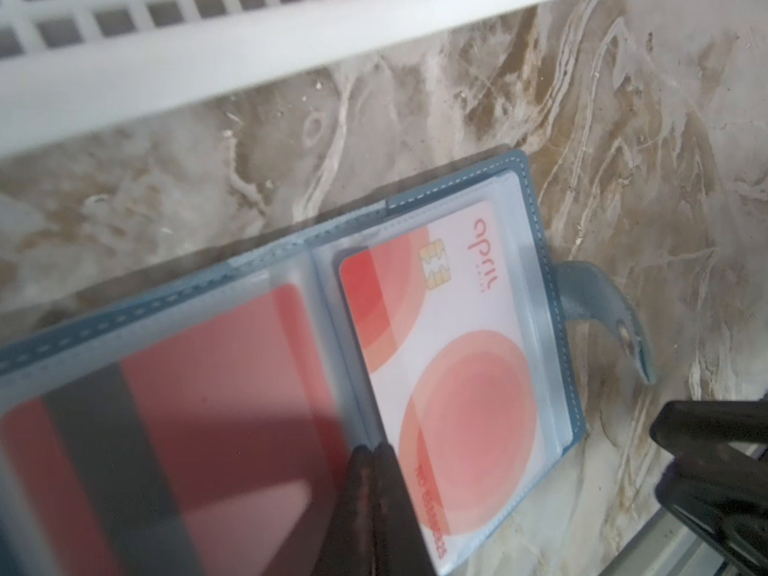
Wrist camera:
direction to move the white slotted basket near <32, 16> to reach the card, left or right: right
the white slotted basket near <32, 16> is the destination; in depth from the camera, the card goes closer
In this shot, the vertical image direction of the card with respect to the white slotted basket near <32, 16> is down.
